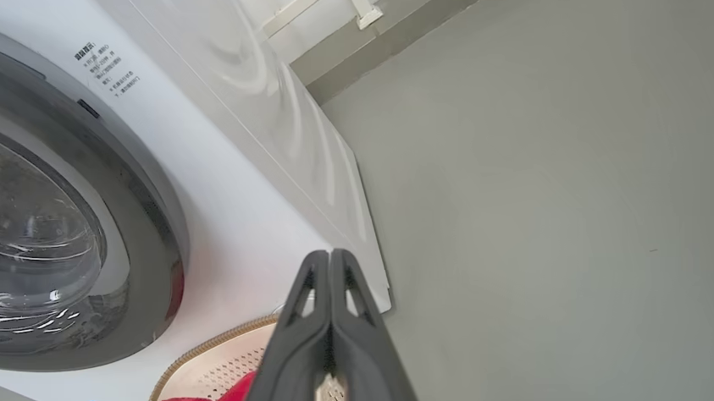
Input: Which of the surface at (x=531, y=246) and the surface at (x=184, y=261) is the camera farther from?
Output: surface at (x=531, y=246)
Input: Ranking the surface at (x=104, y=336) and the surface at (x=451, y=85) by distance from the camera, which comes out farther?
Output: surface at (x=451, y=85)
Input: Give me the depth of the surface at (x=384, y=248). (Unit: millimeters) Leave out the unit.
Output: 750
Input: From this vantage point, how far off is the surface at (x=264, y=171) in millimeters? Leave out the unit.
Output: 447
Input: How far away does the surface at (x=265, y=64) sit from the point where this was shot in millimeters? Leave out the unit.
Output: 676
